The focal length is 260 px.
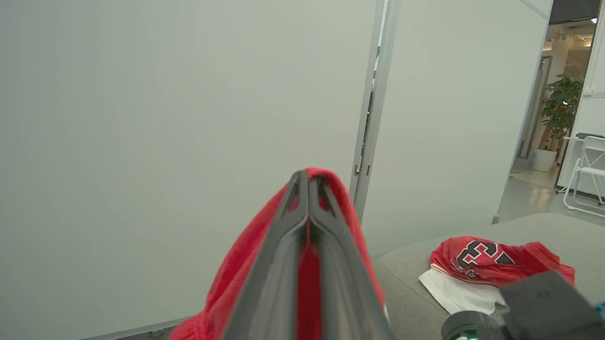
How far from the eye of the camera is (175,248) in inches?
23.79

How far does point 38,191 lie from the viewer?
449 mm

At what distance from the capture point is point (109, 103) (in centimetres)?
46.6

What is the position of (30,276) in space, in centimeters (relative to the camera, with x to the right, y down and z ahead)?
(-53.1, 21.0, 47.5)

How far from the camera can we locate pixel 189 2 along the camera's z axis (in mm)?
493

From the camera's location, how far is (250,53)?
1.902 ft

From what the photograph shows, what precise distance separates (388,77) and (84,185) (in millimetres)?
812

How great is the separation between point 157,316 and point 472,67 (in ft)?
4.252

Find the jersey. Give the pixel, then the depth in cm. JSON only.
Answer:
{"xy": [490, 257], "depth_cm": 45.9}

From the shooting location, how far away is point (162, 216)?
1.876ft

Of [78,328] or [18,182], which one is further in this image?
[78,328]

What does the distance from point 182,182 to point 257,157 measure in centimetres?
18.0

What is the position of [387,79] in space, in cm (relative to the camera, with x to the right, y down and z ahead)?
(26.0, -27.8, 79.0)

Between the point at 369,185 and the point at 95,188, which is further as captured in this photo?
the point at 369,185

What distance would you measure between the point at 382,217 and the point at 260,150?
0.512m

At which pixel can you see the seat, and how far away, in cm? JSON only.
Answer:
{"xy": [554, 231], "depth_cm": 79.3}

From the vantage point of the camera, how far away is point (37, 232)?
463mm

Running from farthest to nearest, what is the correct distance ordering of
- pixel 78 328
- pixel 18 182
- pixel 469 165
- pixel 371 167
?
1. pixel 469 165
2. pixel 371 167
3. pixel 78 328
4. pixel 18 182

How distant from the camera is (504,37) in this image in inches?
40.03
